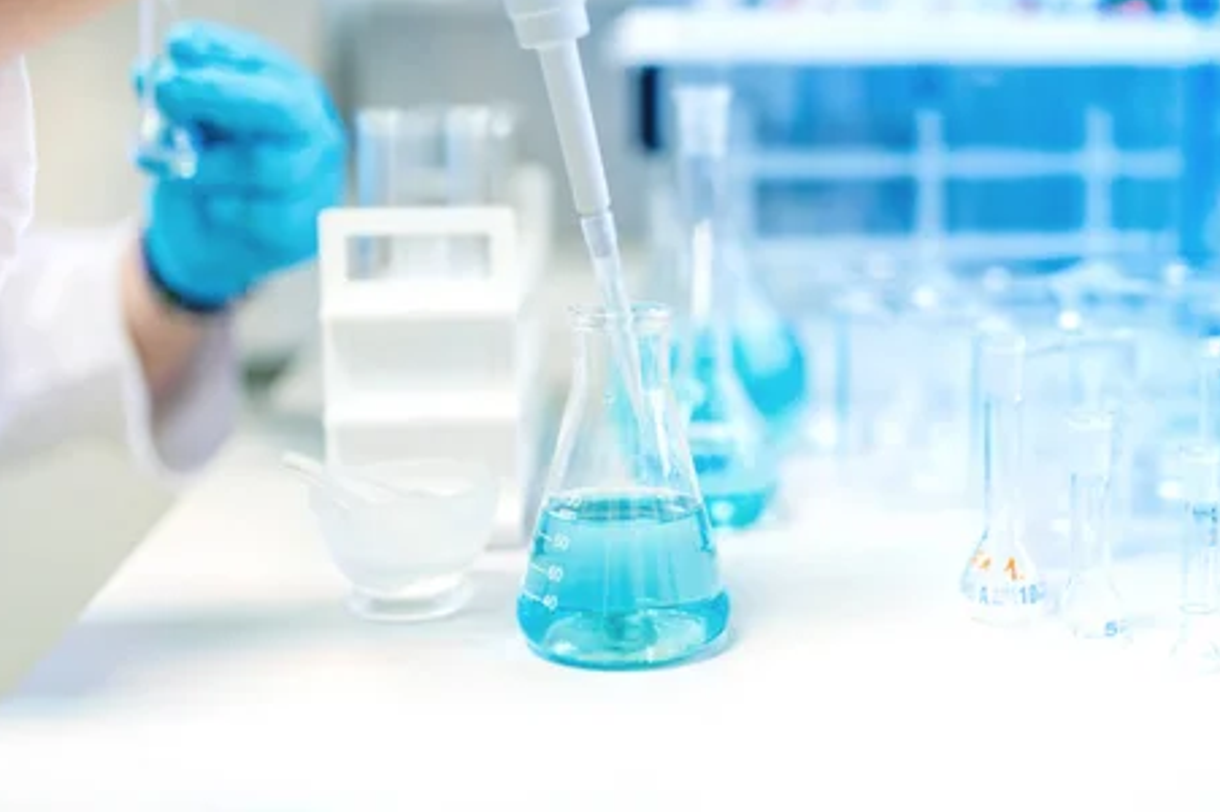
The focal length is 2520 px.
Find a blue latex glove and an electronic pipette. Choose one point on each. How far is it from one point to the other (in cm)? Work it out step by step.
Blue latex glove: pixel (239, 166), depth ≈ 104.0 cm
Electronic pipette: pixel (547, 14), depth ≈ 78.9 cm
Difference across the image ≈ 15.5 cm
Depth difference = 104.0 − 78.9 = 25.1 cm
Distance = √(difference across the image² + depth difference²) = √(15.5² + 25.1²) = 29.5 cm
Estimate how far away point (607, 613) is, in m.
0.770
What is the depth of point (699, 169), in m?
0.980
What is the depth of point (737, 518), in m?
0.906
